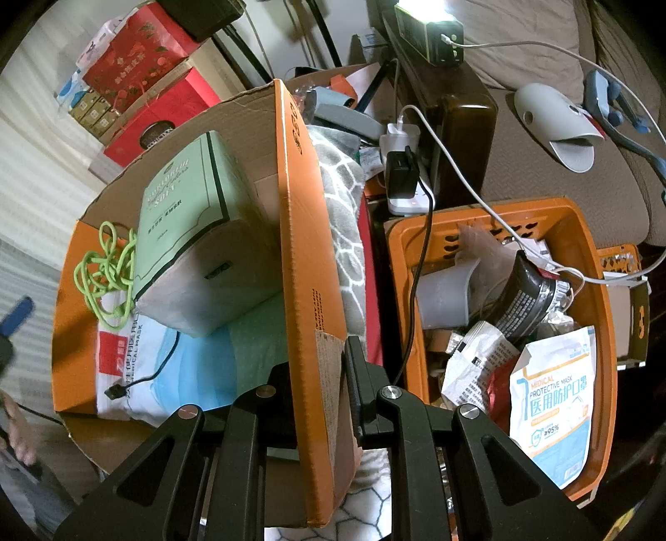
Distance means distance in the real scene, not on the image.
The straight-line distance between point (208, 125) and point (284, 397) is 0.20 m.
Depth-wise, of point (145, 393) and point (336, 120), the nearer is point (145, 393).
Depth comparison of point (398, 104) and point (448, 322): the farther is point (398, 104).
